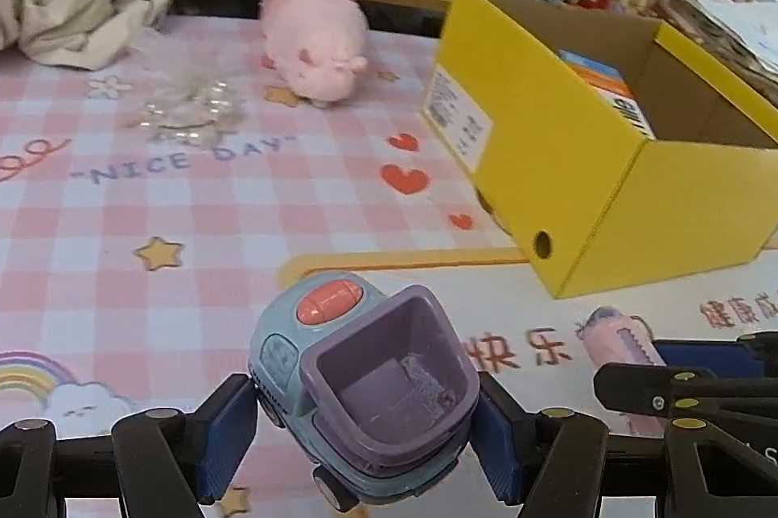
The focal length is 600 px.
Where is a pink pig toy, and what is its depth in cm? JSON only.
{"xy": [314, 35], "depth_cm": 43.3}
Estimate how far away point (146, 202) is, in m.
0.343
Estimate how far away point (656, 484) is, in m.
0.086
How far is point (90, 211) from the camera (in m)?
0.326
